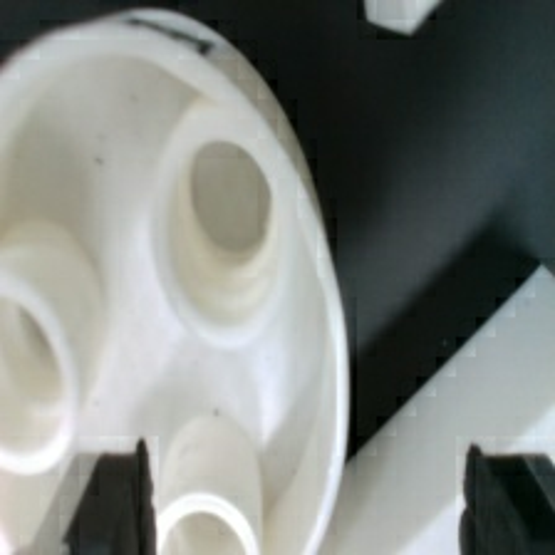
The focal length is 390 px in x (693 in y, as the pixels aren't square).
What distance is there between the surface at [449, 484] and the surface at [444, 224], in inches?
approx. 1.7 inches
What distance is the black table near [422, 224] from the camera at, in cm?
approx. 12.0 centimeters
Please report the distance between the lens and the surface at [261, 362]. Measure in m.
approx. 0.121 meters
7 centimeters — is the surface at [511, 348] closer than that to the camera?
no
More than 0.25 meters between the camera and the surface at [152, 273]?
no
